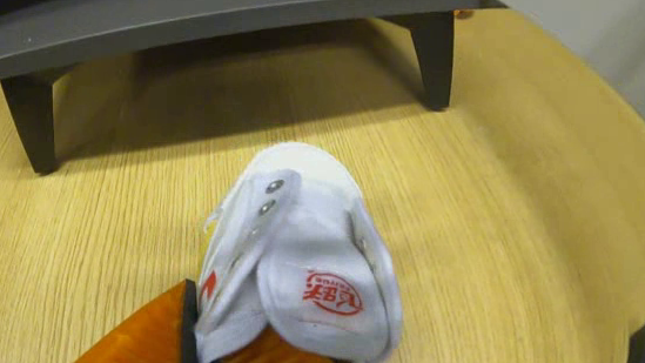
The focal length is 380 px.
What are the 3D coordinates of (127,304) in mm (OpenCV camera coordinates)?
(-98, 81, 180)

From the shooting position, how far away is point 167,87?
11.62 inches

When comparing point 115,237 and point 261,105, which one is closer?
point 115,237

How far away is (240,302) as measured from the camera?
119mm

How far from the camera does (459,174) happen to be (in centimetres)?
25.2

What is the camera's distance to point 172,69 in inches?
12.27

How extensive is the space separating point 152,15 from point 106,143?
0.141m

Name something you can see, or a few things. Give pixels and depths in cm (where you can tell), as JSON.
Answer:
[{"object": "dark grey shoe cabinet", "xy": [186, 8], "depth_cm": 15.8}, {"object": "white shoe", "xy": [301, 255]}, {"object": "red printed logo", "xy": [334, 294], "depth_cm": 12.3}]

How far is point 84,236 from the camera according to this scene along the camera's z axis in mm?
203

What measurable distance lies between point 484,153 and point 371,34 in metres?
0.179

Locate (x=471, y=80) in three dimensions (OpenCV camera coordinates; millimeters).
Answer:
(140, -94, 318)

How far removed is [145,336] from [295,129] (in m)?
0.198

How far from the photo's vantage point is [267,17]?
0.167 metres

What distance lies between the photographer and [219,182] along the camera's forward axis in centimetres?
23.7

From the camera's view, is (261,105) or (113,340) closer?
(113,340)

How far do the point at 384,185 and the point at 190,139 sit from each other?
0.455 ft

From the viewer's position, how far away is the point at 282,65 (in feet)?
1.043

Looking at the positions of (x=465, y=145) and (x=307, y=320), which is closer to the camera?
(x=307, y=320)
